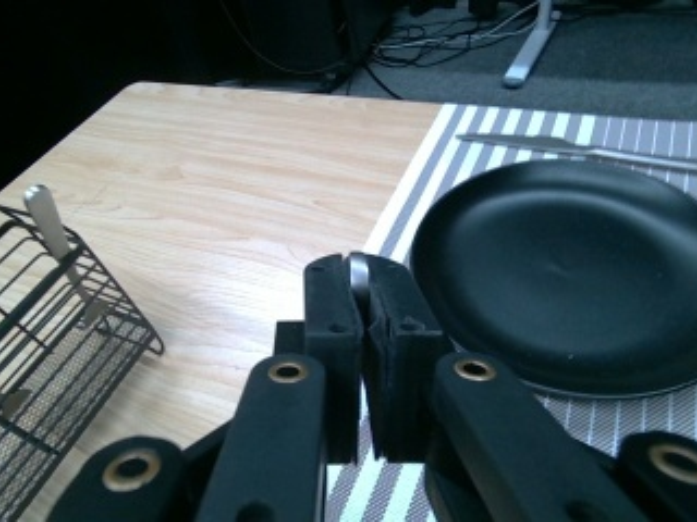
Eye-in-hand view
Prompt: Find the real distance, not the image one, between the point at (534,418) and the point at (451,144). In centimeters, please. No need to be exact. Tell me briefly.
Response: I get 45 cm.

Prompt: The point at (658,409) to the point at (306,253), how far? In centimeters, please. No need to be exact. Tell me briefly.
Response: The distance is about 27 cm.

Prompt: Compute the norm of the vector from the point at (473,322) to the point at (312,342). In centimeters, please. No need to be exact. Tell me briefly.
Response: I get 28 cm.

